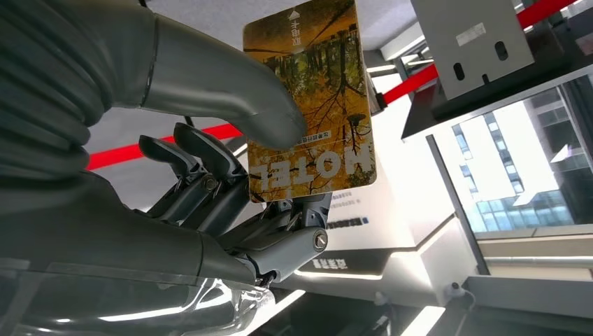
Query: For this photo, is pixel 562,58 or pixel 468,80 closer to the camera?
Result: Pixel 562,58
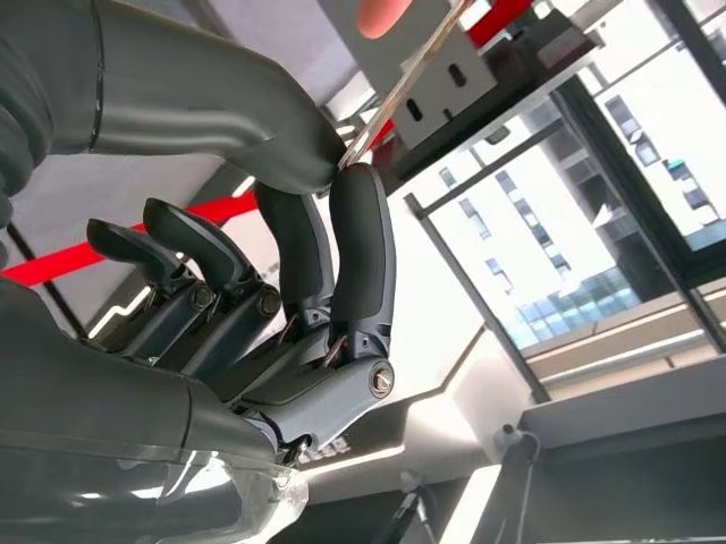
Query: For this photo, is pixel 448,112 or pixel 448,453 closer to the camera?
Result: Pixel 448,112
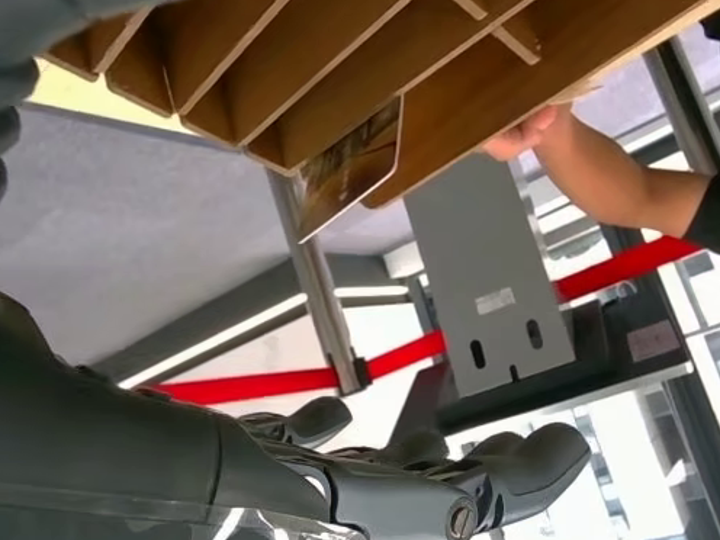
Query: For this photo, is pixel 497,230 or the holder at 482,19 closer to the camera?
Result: The holder at 482,19
